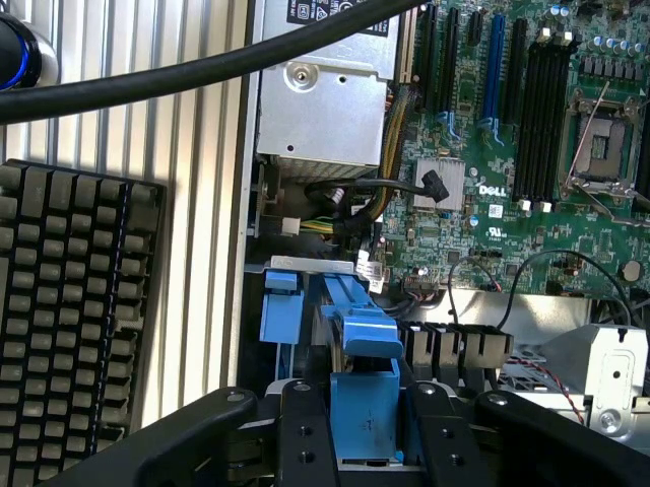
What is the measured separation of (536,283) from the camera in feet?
1.224

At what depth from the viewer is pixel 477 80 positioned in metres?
0.349

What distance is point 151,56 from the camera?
1.097 ft

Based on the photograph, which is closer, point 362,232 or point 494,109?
point 362,232

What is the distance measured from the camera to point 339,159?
19.6cm

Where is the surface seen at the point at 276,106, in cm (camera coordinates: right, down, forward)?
(-2.3, -6.8, 19.1)

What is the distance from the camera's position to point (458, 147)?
0.352m

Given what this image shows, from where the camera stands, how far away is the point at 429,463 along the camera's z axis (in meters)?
0.078

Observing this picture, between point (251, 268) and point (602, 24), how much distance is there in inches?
15.46

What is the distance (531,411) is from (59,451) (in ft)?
1.220

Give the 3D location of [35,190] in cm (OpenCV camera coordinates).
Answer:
(-22.3, -4.5, 30.5)

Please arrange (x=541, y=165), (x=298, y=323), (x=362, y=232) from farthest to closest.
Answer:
(x=541, y=165) → (x=362, y=232) → (x=298, y=323)

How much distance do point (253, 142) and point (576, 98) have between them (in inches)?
12.85

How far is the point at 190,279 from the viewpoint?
350 mm

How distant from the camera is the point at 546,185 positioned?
35.7cm

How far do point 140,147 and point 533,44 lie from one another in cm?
35.7

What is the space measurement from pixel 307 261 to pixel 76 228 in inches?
8.33

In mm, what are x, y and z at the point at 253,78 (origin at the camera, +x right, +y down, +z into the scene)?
(-33, -78, 184)

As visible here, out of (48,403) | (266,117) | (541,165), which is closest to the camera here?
(266,117)

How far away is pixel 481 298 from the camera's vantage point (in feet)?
1.235

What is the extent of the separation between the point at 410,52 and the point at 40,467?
0.458 m

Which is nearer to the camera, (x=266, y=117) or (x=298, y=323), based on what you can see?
(x=266, y=117)

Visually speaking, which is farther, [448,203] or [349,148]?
[448,203]
